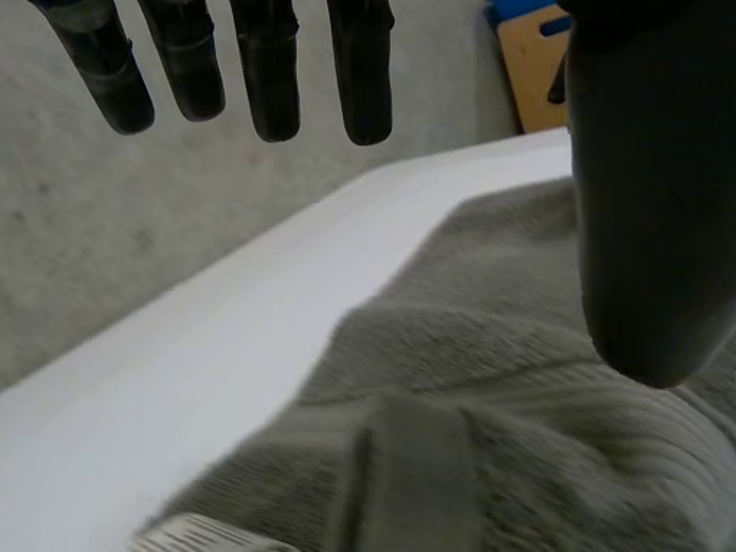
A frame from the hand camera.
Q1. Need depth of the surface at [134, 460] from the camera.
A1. 380 mm

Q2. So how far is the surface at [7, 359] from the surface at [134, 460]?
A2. 292 mm

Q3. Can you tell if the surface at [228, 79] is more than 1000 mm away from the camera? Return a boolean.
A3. false

